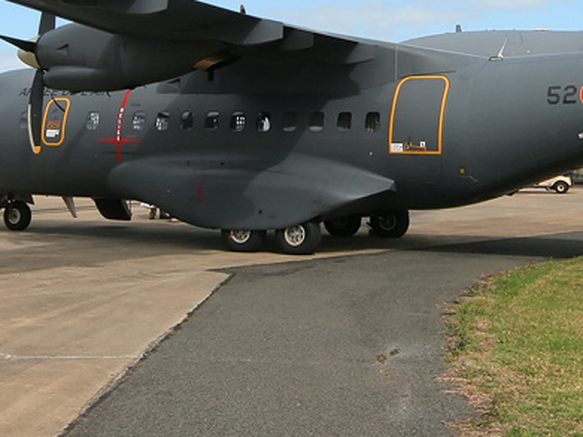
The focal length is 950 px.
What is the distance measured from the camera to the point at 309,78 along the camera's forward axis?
16.6 meters

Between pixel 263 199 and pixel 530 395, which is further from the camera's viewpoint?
pixel 263 199

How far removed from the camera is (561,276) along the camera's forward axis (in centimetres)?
1259

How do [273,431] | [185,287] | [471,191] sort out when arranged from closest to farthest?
[273,431] → [185,287] → [471,191]

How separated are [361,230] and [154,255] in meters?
5.50

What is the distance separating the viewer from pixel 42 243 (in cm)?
1843

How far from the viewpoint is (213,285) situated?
12.6 metres

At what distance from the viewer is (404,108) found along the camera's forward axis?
15545 millimetres

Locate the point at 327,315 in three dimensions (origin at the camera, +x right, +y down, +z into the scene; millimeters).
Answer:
(395, 1020, 10337)

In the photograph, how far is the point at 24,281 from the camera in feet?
43.4

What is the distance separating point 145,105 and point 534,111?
768 cm

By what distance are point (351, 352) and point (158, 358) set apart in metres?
1.66

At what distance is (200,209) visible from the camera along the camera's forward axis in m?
17.1

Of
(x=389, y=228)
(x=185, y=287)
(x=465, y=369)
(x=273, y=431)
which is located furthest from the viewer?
(x=389, y=228)

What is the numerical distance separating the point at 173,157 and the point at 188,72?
7.32 ft

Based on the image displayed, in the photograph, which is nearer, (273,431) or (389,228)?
(273,431)

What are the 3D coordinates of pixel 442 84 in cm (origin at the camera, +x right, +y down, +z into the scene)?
(247, -220, 1535)

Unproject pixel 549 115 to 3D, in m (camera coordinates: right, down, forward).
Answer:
(3.94, -1.56, 14.22)

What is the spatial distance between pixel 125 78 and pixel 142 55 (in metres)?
0.60

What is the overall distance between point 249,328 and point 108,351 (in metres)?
1.48

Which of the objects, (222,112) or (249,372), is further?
(222,112)

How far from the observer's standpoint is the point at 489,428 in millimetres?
6210

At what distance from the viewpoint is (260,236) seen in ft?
55.2
